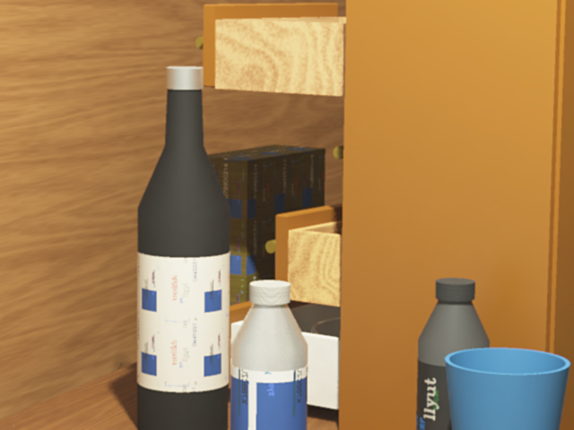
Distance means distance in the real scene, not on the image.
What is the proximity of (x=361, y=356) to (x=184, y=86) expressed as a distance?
26.4 centimetres

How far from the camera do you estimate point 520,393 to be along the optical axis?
1.229 metres

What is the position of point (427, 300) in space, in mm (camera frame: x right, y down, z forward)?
(111, 68, 1416)

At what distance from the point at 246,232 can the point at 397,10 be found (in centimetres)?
36.4

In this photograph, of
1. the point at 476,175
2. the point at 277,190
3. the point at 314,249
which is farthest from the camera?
the point at 277,190

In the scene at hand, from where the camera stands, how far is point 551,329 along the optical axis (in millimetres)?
1363

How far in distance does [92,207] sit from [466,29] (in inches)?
19.59

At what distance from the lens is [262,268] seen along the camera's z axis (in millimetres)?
1725

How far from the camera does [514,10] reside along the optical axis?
1345 mm

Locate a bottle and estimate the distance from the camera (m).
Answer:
(442, 340), 1.331 m

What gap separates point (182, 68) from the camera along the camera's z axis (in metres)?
1.437

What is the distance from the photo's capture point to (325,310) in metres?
1.668

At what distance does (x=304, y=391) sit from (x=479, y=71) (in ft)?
0.919

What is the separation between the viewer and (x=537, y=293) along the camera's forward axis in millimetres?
1359

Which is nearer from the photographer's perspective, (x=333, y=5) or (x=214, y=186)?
(x=214, y=186)

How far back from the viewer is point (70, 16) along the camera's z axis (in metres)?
1.657

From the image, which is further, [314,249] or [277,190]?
[277,190]

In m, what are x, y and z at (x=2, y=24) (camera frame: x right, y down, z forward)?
(-0.247, -0.165, 1.548)
